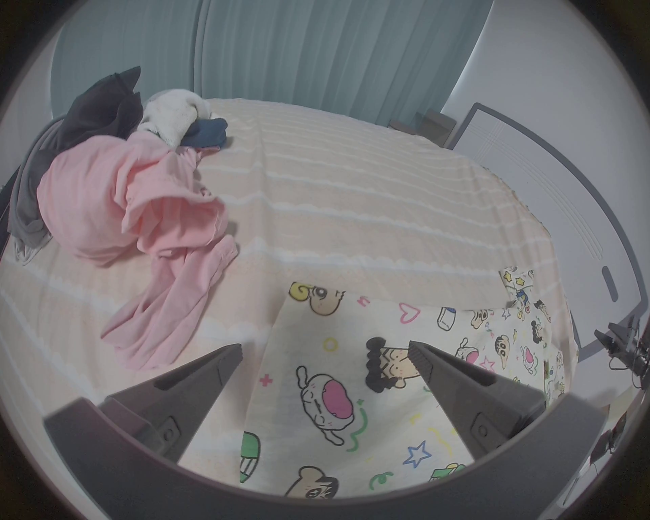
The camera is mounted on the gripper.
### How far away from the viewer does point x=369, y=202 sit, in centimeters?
Roughly 26.4 cm.

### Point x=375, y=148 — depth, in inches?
Roughly 19.2 in.

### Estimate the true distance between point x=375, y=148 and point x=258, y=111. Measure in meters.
Roughly 0.459 m.

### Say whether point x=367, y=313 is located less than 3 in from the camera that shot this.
No.

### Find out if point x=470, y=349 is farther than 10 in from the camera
No.

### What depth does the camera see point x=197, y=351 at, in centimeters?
Roughly 9.9 cm.

